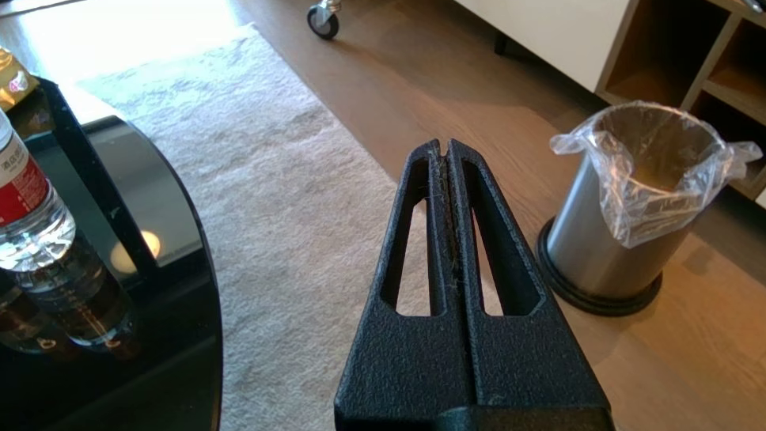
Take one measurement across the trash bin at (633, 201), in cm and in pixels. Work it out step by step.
Actual size: about 24.6 cm
Opposite edges: (551, 140), (682, 238)
Size in the image = sqrt((682 - 551)^2 + (238 - 140)^2) = 164 px
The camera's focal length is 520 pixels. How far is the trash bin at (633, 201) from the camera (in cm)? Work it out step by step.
Distance = focal length * actual size / size in the image = 520 * 24.6 / 164 = 78.0 cm
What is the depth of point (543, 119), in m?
1.281
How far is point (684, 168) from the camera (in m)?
0.813
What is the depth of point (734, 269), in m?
0.979
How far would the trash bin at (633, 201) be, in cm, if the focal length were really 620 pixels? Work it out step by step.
Distance = focal length * actual size / size in the image = 620 * 24.6 / 164 = 93.0 cm
